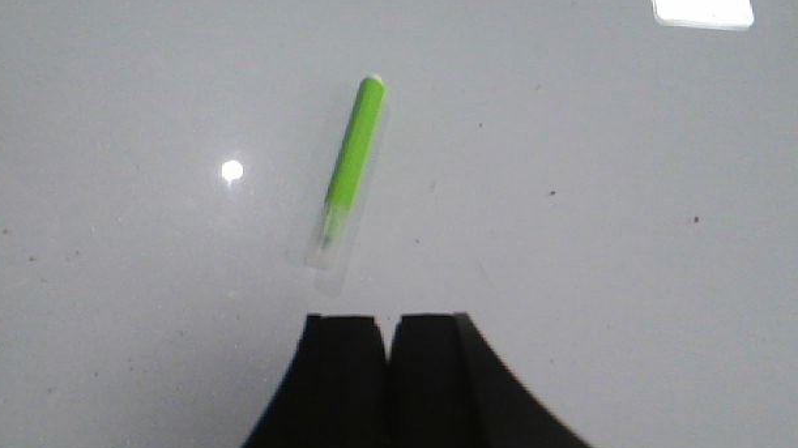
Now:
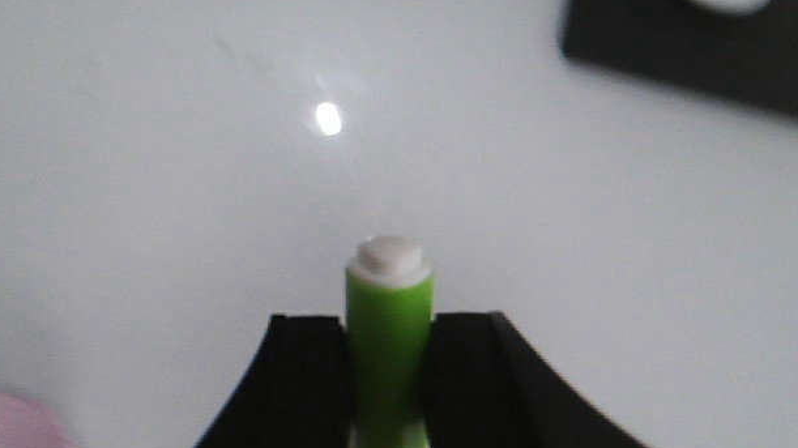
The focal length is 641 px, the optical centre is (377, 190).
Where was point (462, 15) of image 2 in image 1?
out of view
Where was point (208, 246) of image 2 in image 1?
[57, 9]
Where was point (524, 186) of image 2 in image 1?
out of view
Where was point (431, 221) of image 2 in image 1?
out of view
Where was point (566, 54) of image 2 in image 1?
out of view
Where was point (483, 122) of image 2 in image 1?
out of view
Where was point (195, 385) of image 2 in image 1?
[57, 84]
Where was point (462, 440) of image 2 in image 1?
on the gripper
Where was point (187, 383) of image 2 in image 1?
[51, 84]
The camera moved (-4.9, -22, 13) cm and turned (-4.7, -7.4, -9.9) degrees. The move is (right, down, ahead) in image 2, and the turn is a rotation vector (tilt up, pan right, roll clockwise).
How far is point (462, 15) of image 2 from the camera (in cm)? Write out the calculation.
In image 1: out of view, so can't triangulate
Depth ≈ 38.3 cm
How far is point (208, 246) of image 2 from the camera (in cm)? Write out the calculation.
In image 1: (57, 9)
Lens distortion: small
Without the rotation = (57, 9) rotated by (4.7, 7.4, 9.9) degrees = (185, -83)
Parallax in y = -83 - 246 = -329 px
Pixels from centre = -83 - 190 = -273 px
Depth = (focal length × move down - pixels from centre × move ahead) / parallax = (641 × (-22) - (-273) × 13) / (-329) = (-14102 - (-3549)) / (-329) = -10553 / (-329) = 32.1 cm
